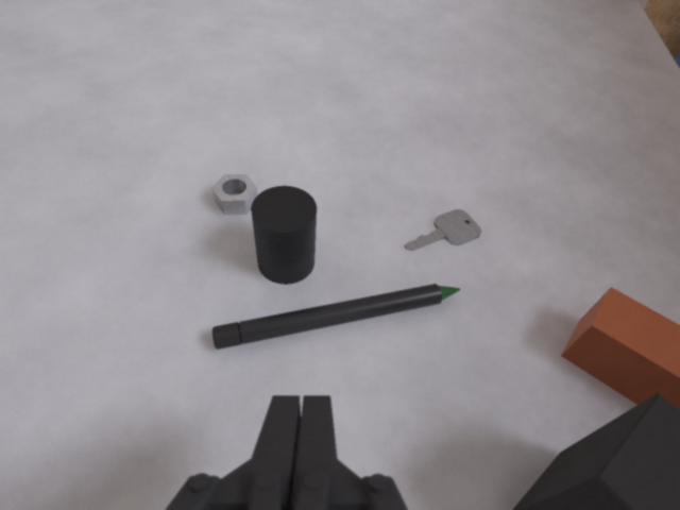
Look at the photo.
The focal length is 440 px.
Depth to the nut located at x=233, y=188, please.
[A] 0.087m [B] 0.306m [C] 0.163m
[B]
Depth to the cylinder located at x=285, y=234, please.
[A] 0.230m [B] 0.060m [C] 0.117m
[A]
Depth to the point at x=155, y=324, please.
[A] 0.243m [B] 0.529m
[A]
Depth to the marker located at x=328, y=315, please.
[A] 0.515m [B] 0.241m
[B]
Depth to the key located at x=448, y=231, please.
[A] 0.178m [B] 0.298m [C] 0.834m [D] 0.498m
[B]
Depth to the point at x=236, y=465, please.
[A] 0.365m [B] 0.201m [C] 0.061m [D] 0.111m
[B]
